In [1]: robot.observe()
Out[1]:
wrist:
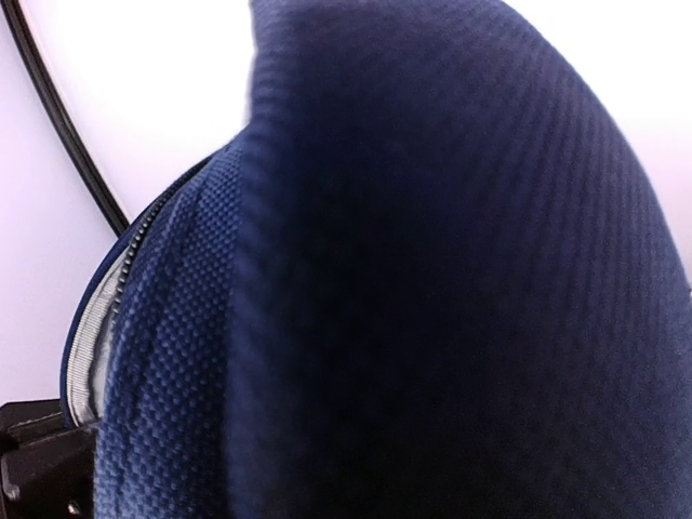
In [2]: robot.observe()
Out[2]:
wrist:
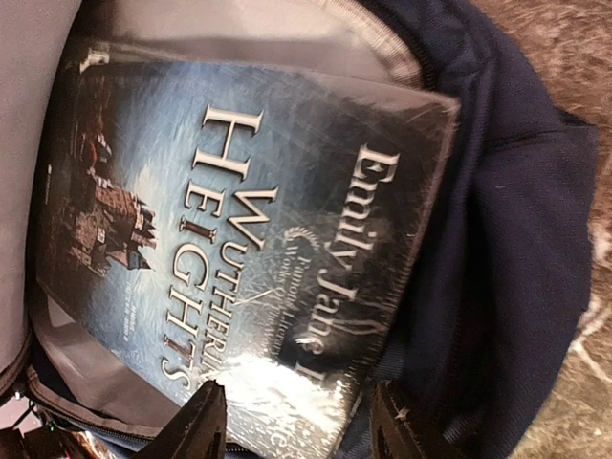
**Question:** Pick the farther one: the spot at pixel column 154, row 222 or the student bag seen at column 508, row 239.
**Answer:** the spot at pixel column 154, row 222

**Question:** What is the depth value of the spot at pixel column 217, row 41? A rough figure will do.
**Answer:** The depth is 13cm.

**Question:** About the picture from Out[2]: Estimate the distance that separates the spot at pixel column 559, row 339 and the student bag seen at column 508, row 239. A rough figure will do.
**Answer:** I get 3cm.

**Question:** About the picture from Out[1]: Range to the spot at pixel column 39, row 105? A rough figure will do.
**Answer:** Depth: 52cm.

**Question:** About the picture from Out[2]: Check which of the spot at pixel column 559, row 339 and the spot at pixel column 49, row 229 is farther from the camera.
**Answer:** The farther one is the spot at pixel column 49, row 229.

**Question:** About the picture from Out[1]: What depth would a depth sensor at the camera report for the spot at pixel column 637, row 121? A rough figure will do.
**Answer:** I'd say 33cm.

